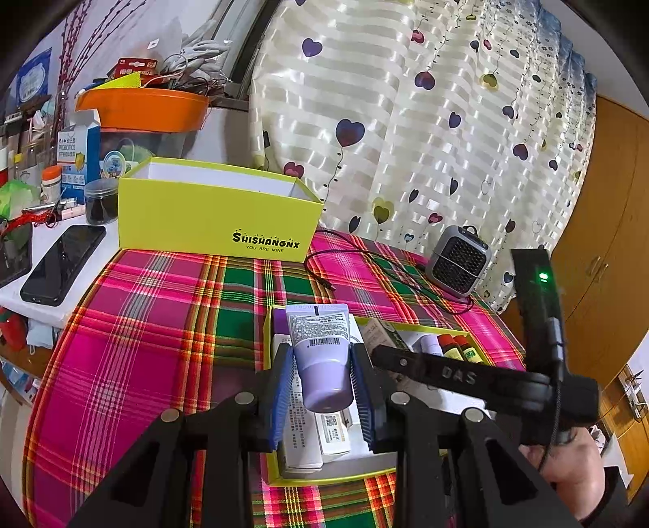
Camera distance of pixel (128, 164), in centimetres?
31.8
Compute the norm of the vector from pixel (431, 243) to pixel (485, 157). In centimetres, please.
37.0
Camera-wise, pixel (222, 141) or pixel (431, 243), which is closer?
pixel (222, 141)
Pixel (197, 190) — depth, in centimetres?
24.8
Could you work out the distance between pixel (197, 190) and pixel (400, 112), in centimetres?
57.8
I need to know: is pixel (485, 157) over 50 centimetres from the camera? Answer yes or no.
Yes
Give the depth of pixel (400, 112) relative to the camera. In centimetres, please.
52.9
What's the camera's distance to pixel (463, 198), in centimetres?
71.9
